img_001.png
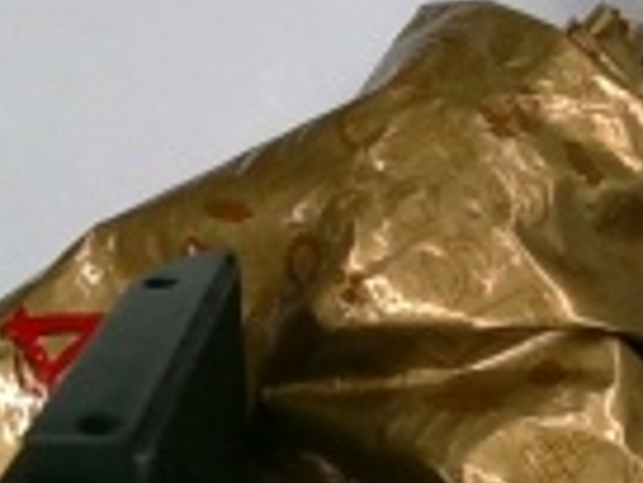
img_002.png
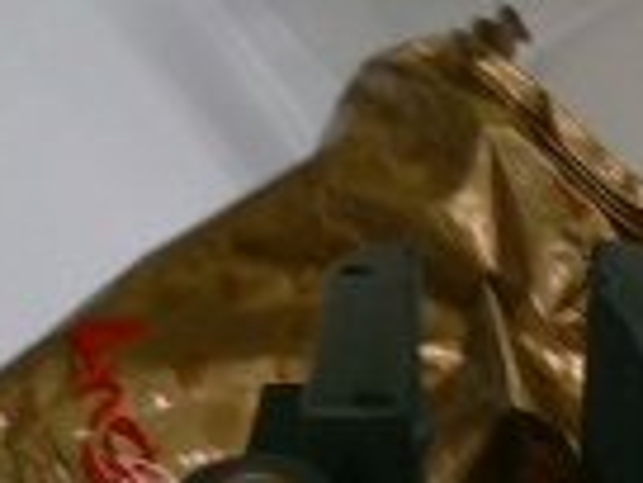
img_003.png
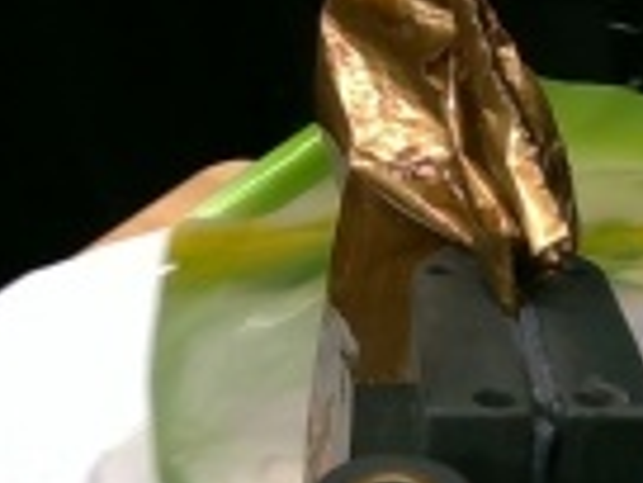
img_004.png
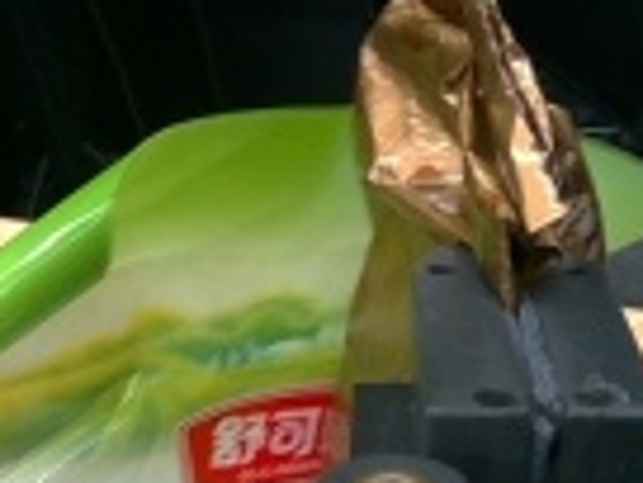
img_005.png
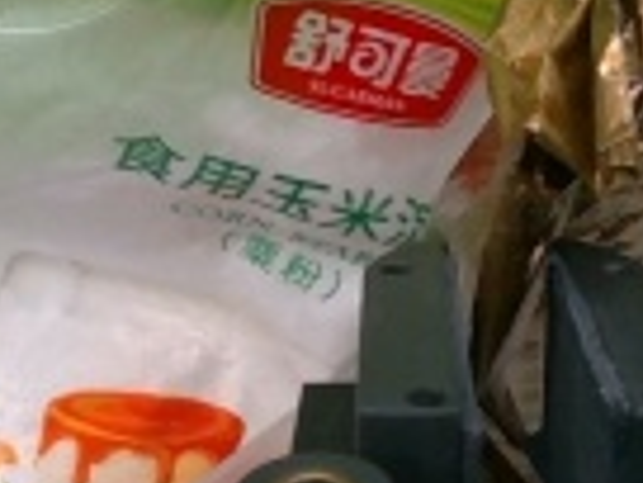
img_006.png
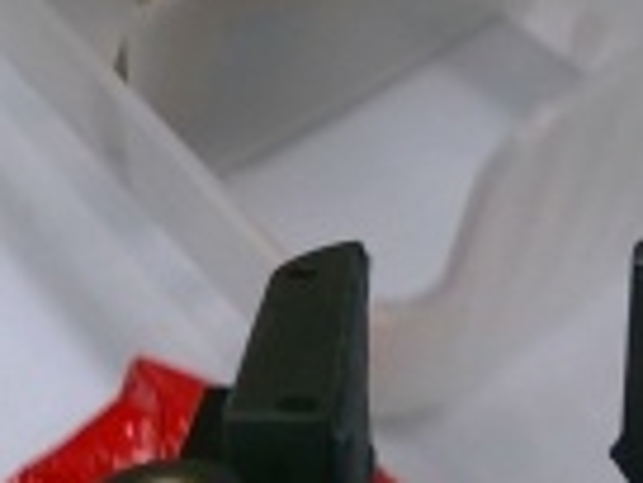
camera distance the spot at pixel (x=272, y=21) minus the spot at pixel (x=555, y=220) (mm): 59
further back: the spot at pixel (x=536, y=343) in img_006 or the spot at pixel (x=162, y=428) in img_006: spot at pixel (x=536, y=343) in img_006
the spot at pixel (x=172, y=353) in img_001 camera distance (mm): 72
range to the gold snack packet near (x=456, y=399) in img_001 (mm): 77
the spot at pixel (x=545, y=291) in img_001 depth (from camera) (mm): 78
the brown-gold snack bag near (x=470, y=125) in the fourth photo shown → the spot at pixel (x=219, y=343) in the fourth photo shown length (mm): 66
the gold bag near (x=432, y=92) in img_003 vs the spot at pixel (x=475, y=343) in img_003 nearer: spot at pixel (x=475, y=343) in img_003
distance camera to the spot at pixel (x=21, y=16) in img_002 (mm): 262
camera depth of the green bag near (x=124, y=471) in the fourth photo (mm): 165
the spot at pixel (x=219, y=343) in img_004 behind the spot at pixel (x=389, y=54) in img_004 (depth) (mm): 39
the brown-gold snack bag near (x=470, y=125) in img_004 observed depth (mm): 115
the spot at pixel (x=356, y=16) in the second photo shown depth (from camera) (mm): 180
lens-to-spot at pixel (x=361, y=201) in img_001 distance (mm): 86
